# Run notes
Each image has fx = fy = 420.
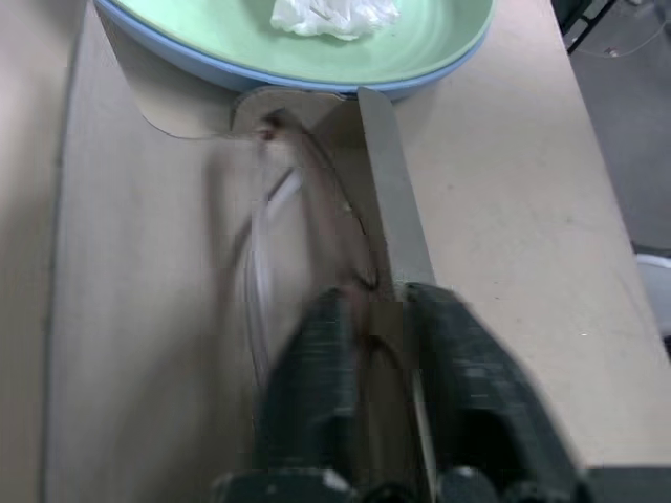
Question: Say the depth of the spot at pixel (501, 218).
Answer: approximately 15.8cm

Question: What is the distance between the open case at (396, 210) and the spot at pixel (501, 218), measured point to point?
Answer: approximately 6.4cm

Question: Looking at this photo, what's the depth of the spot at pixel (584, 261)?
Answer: approximately 16.1cm

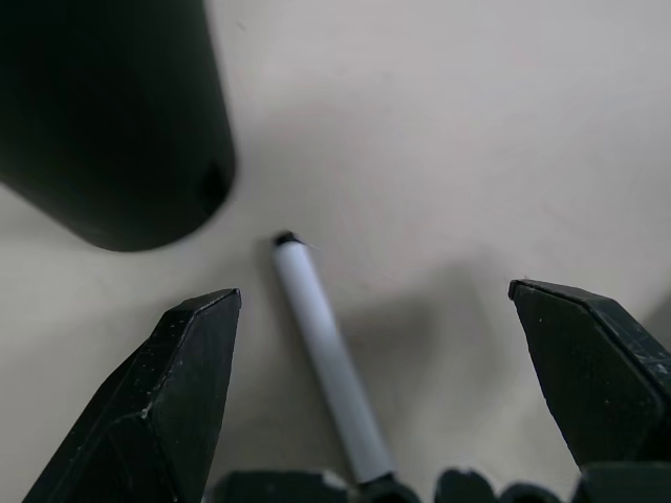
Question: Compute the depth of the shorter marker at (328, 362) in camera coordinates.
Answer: approximately 11.6cm

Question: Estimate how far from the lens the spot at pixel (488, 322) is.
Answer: approximately 12.3cm

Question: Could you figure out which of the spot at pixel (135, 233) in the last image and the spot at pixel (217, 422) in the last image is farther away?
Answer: the spot at pixel (135, 233) in the last image

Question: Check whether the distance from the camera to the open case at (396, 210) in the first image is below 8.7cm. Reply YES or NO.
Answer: NO

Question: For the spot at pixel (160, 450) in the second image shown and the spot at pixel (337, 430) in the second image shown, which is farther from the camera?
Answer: the spot at pixel (337, 430) in the second image shown

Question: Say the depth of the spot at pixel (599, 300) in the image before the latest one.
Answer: approximately 15.5cm

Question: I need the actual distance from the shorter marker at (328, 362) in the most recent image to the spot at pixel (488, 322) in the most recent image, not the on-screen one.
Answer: approximately 4.9cm

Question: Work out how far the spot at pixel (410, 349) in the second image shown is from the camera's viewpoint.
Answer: approximately 11.9cm

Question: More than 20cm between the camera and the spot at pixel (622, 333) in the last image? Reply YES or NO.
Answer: NO

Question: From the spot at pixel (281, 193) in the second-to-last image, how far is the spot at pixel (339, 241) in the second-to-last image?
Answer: approximately 2.6cm

